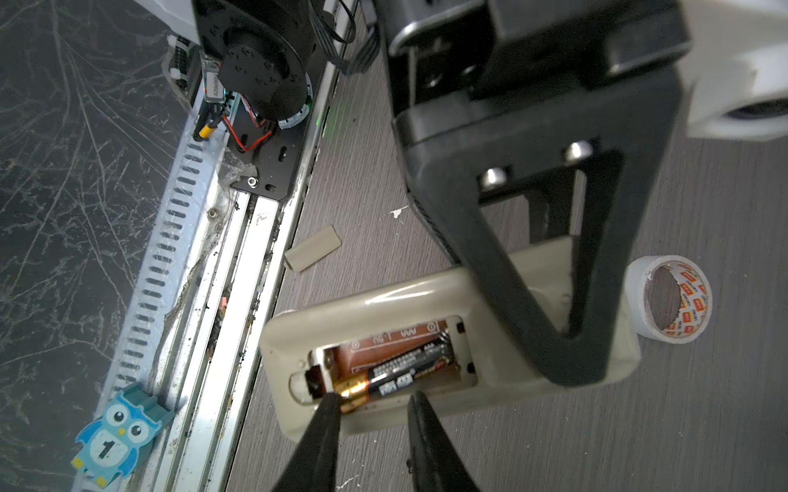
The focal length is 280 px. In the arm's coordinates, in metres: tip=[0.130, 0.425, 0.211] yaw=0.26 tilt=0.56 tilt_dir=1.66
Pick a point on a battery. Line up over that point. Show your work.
Battery: pixel (390, 376)
Where the gripper would land: (371, 402)
Gap right in the picture ≈ 0.005 m
Gap up in the picture ≈ 0.009 m
Picture right, in the arm's axes = (cos(yaw), sin(yaw)) = (cos(0.26), sin(0.26)) = (0.966, 0.257)
Picture up, in the arm's axes = (-sin(yaw), cos(yaw)) = (-0.257, 0.966)
Move = gap right · picture right + gap up · picture up = 0.005 · (0.966, 0.257) + 0.009 · (-0.257, 0.966) = (0.003, 0.010) m
New position = tip + move = (0.130, 0.425) + (0.003, 0.010) = (0.133, 0.435) m
Length of the move = √(0.003² + 0.010²) = 0.010 m
Already lined up (within 0.02 m)? 0.010 < 0.02, so yes
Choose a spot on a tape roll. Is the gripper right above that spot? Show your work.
Tape roll: pixel (690, 322)
Where the gripper would land: (371, 402)
Gap right in the picture ≈ 0.387 m
Gap up in the picture ≈ -0.012 m (as if seen from straight overhead; perspective puts the point's pixel above the landing spot)
Picture right, in the arm's axes = (cos(yaw), sin(yaw)) = (cos(0.26), sin(0.26)) = (0.966, 0.257)
Picture up, in the arm's axes = (-sin(yaw), cos(yaw)) = (-0.257, 0.966)
Move = gap right · picture right + gap up · picture up = 0.387 · (0.966, 0.257) + (-0.012) · (-0.257, 0.966) = (0.377, 0.088) m
New position = tip + move = (0.130, 0.425) + (0.377, 0.088) = (0.507, 0.513) m
Length of the move = √(0.377² + 0.088²) = 0.387 m
Lined up (within 0.02 m)? 0.387 ≥ 0.02, so no
